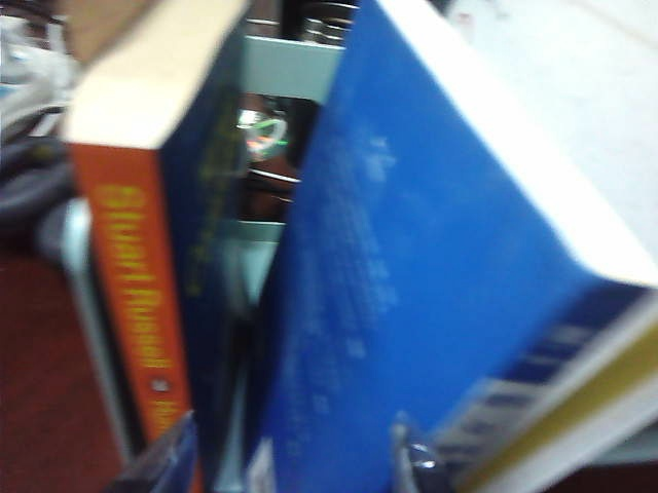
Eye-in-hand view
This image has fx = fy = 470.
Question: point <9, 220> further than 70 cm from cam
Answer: Nope.

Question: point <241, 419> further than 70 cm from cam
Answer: Nope.

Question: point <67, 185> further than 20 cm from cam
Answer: Yep.

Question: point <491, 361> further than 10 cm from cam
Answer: Nope.

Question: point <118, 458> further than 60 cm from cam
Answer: Nope.

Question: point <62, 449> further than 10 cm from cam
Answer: Yep.

